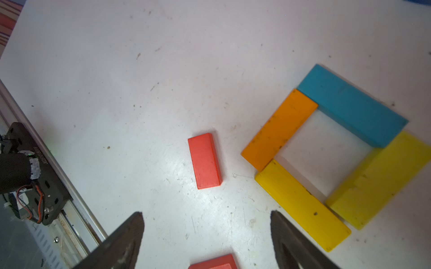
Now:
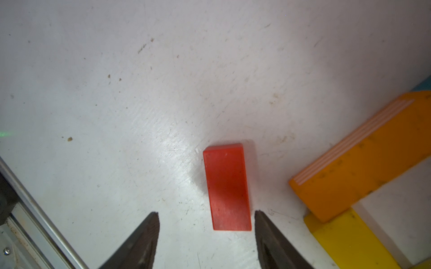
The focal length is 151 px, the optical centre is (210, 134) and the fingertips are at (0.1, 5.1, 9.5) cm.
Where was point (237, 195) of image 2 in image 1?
[209, 163]
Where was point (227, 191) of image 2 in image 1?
[203, 161]
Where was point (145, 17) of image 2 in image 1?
[154, 72]
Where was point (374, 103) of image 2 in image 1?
[278, 100]
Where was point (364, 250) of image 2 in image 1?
[286, 185]
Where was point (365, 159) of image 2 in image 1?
[273, 128]
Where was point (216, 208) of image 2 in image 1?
[197, 173]
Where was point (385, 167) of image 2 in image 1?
[284, 131]
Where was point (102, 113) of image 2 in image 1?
[129, 128]
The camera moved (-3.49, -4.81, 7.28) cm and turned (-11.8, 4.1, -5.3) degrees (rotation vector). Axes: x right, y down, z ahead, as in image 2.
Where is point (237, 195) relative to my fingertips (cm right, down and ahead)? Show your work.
Match in image 1: (209, 163)
Lens distortion: small
With the camera's turn undone = (209, 163) rotated by (11.8, -4.1, 5.3) degrees = (197, 131)
Disparity in y = 131 - 195 = -64 px
Pixels from centre = 131 - 134 = -3 px
Depth = (focal length · move down - pixels from centre · move ahead) / disparity = (151 · (-4.81) - (-3) · 7.28) / (-64) = (-726.31 - (-21.84)) / (-64) = -704.47 / (-64) = 11.0 cm
Right of the camera ≈ 2.0 cm
Down from the camera ≈ 4.2 cm
Offset = (right, down, depth) - fingertips = (2.0, 4.2, 11.0) - (0.1, 5.1, 9.5) = (1.9, -0.9, 1.5) cm
Between the fingers? no
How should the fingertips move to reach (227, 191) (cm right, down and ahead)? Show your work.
Match in image 1: (203, 161)
Lens distortion: small
With the camera's turn undone = (203, 161) rotated by (11.8, -4.1, 5.3) degrees = (191, 128)
Disparity in y = 128 - 191 = -63 px
Pixels from centre = 128 - 134 = -6 px
Depth = (focal length · move down - pixels from centre · move ahead) / disparity = (151 · (-4.81) - (-6) · 7.28) / (-63) = (-726.31 - (-43.68)) / (-63) = -682.63 / (-63) = 10.8 cm
Right of the camera ≈ 1.2 cm
Down from the camera ≈ 3.8 cm
Offset = (right, down, depth) - fingertips = (1.2, 3.8, 10.8) - (0.1, 5.1, 9.5) = (1.1, -1.3, 1.3) cm
Between the fingers? no
